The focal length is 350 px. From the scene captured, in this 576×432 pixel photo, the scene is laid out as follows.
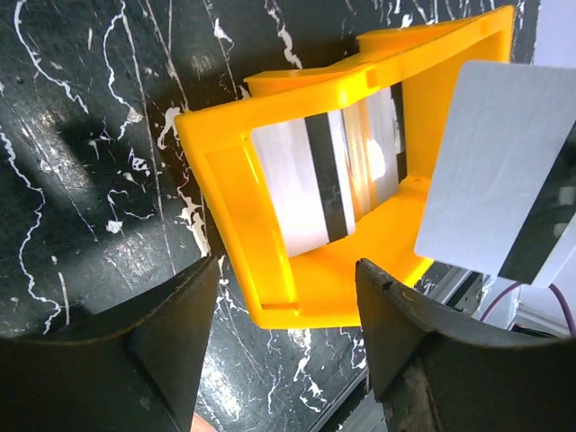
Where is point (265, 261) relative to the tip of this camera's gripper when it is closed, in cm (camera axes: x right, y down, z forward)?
(-0.9, 0.1, 1.9)

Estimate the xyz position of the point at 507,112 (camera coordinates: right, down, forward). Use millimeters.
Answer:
(68, -34, 109)

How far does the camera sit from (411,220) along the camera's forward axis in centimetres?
22.6

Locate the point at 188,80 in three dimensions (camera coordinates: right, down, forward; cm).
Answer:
(-4.6, -6.4, 16.1)

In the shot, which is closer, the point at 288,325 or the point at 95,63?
the point at 95,63

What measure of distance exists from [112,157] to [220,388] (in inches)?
6.35

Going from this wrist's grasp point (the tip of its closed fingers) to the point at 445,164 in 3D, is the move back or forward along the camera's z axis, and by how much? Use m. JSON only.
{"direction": "back", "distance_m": 0.019}

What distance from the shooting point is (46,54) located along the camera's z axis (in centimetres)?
12.5

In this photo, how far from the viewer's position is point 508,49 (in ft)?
0.63

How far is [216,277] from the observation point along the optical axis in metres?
0.15

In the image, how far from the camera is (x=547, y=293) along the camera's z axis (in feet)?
2.17

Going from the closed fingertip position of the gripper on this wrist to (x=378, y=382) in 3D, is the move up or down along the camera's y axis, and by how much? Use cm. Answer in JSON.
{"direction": "down", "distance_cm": 3.3}

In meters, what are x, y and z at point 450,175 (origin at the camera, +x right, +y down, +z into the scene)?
(0.061, -0.016, 0.132)

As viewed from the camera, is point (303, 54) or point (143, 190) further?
point (303, 54)

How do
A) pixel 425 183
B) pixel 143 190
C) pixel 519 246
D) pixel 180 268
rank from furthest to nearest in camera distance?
1. pixel 425 183
2. pixel 180 268
3. pixel 143 190
4. pixel 519 246

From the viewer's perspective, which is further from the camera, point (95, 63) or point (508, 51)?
point (508, 51)

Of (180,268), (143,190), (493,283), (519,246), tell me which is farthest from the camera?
(493,283)

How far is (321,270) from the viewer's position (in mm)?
206

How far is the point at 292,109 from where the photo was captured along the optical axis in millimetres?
124

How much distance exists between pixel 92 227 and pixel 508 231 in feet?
0.56

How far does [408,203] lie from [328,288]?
9.2cm

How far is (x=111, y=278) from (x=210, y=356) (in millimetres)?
84

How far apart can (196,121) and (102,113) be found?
43 mm

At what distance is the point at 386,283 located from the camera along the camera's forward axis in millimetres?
111

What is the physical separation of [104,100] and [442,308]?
5.67 inches

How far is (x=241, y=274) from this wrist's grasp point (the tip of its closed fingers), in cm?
3.3

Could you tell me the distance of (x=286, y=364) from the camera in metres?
0.27
